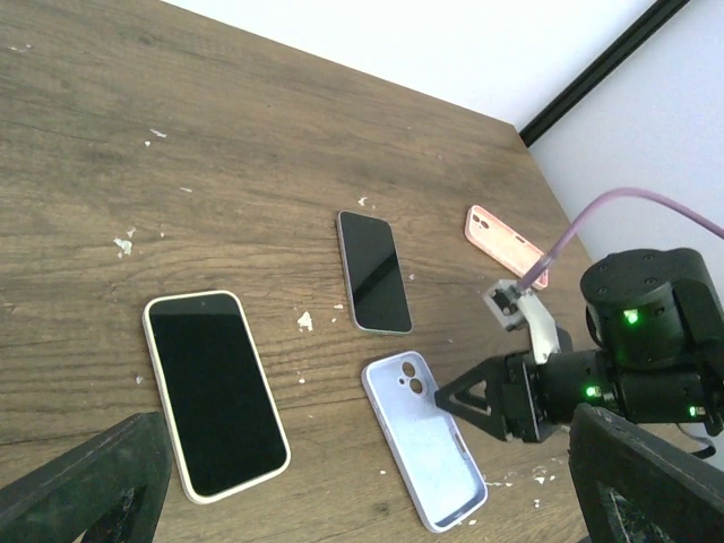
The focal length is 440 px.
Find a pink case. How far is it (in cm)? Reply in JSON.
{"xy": [487, 231], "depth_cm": 65.7}
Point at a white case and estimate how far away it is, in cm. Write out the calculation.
Pixel: (441, 474)
Edges: (390, 357), (461, 520)
Span in the image = sqrt((461 - 390)^2 + (520 - 357)^2) = 178 px
Real span ≈ 15.3 cm
Depth = focal length * real span / span in the image = 440 * 15.3 / 178 = 37.8 cm
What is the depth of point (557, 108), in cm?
91.4
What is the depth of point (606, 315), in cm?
28.6
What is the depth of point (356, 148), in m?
0.60
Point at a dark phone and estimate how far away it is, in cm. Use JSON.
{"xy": [376, 287], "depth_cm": 47.2}
